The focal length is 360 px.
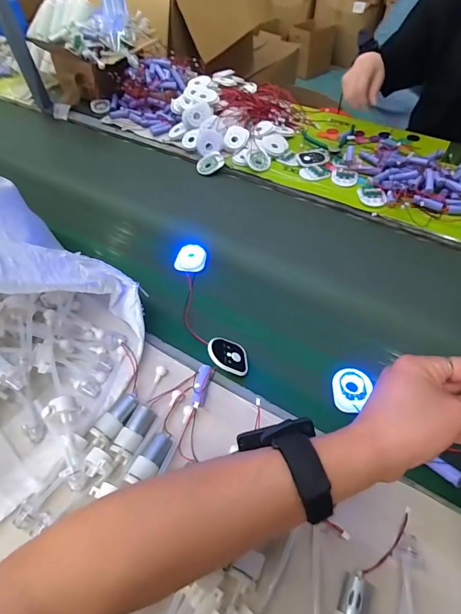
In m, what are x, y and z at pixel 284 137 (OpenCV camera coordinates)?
(0.127, -0.396, 0.846)

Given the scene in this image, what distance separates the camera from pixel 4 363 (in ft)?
1.366

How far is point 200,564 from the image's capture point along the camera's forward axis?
0.241 meters

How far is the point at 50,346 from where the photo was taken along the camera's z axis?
0.446m

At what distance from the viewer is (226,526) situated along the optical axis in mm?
240

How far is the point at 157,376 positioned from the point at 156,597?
0.246 metres

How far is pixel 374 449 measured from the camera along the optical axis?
0.831 ft

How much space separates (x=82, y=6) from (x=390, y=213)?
3.504 feet

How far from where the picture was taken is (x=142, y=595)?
232mm

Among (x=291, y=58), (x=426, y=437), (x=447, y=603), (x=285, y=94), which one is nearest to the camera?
(x=426, y=437)

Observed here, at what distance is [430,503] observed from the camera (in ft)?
1.189

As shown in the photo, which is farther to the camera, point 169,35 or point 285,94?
point 169,35

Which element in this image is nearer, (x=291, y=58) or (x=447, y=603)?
(x=447, y=603)

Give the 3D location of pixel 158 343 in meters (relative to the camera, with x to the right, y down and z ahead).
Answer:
(-0.099, 0.050, 0.500)

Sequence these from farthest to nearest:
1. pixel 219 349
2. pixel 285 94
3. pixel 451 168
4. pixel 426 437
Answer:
pixel 285 94
pixel 451 168
pixel 219 349
pixel 426 437

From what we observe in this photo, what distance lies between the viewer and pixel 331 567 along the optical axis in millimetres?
339

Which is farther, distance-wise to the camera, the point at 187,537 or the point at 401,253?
the point at 401,253

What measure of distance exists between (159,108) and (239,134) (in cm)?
26.2

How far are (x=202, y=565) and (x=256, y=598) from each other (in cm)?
12.0

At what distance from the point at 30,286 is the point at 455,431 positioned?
0.399m

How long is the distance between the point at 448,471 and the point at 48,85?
1.357m

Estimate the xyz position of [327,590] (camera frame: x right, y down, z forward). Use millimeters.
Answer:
(87, 256, 328)

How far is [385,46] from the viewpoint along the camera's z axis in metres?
0.972
